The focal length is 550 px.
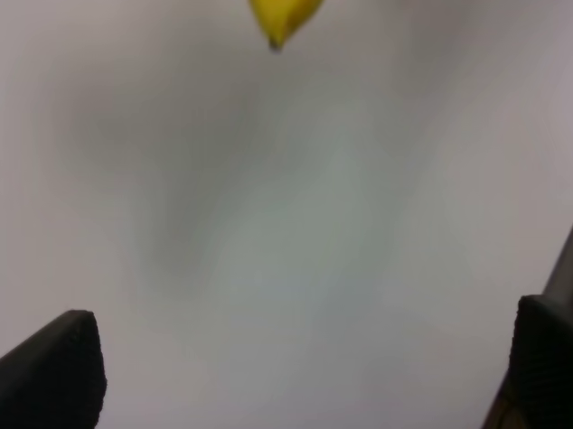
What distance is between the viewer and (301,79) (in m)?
0.390

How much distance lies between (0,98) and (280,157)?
226mm

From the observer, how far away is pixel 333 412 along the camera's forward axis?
0.374m

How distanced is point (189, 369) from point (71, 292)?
4.17 inches

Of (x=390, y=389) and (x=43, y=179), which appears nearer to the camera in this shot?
(x=390, y=389)

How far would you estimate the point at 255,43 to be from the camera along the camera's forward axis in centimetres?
39.7

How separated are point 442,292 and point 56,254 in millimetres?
280

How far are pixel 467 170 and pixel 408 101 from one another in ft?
0.201

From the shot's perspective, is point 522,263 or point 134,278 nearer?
point 522,263

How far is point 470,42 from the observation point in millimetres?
370

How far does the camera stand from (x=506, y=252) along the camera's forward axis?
1.179ft

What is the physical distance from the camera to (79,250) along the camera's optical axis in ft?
1.355

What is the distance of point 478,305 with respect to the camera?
361 millimetres

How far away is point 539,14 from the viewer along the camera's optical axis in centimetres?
36.3

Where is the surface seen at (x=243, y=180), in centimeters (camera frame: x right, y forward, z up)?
(-3.1, 39.3, 2.5)

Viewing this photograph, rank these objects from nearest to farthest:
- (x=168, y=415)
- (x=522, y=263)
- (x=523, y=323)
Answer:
(x=523, y=323)
(x=522, y=263)
(x=168, y=415)

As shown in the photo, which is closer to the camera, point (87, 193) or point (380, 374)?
point (380, 374)

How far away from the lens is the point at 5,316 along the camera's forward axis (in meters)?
0.421

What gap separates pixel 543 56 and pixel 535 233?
4.54 inches

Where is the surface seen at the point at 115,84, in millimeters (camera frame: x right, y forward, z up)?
(-127, 414, 97)

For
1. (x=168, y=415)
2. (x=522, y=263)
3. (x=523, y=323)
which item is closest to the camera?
(x=523, y=323)

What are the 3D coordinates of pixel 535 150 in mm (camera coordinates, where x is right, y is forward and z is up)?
(161, 359, 42)

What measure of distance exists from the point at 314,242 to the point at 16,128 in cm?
24.5
